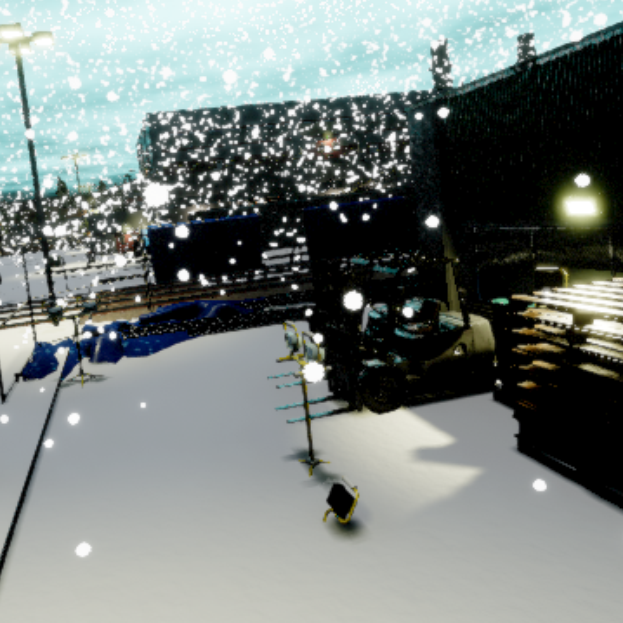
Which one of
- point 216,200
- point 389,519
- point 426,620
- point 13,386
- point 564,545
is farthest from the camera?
point 216,200

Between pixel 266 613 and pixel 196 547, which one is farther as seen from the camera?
pixel 196 547

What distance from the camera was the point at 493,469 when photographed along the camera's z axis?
7175mm

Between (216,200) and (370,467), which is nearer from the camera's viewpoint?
(370,467)

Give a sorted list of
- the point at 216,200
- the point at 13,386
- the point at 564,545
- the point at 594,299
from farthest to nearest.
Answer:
the point at 216,200 > the point at 13,386 > the point at 594,299 > the point at 564,545

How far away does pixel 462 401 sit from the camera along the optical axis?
9370 millimetres

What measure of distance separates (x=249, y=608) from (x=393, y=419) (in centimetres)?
434

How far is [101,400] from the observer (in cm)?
1057

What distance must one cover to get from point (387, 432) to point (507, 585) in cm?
325

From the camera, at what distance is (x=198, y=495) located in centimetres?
682

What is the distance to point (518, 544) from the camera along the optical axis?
18.9 ft

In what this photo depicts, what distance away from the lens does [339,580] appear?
5282 millimetres

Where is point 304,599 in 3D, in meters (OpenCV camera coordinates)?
(-0.12, 2.41, 5.05)

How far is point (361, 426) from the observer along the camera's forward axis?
28.3 feet

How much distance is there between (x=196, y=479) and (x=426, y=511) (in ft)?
9.09

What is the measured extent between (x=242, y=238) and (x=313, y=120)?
47.7 meters

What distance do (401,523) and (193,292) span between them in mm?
17998

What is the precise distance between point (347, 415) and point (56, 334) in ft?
38.2

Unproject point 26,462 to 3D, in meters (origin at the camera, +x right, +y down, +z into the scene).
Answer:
(-4.07, 2.15, 7.59)

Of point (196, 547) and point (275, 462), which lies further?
point (275, 462)

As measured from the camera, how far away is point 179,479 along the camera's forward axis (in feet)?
23.7

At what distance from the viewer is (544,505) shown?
251 inches

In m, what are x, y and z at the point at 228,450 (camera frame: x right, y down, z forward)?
(-1.24, 1.94, 8.04)
